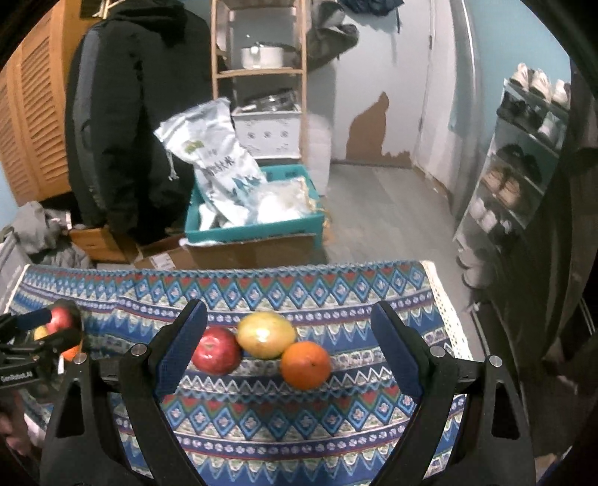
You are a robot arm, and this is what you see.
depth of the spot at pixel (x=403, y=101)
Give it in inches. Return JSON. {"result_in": 50.2}
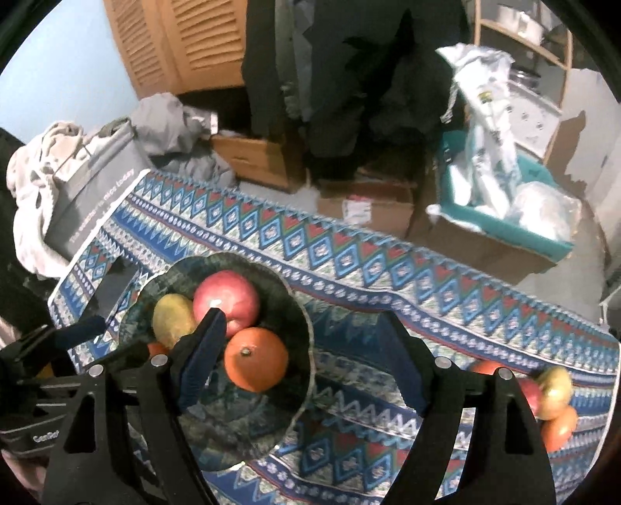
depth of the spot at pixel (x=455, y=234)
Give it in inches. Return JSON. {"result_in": 15.3}
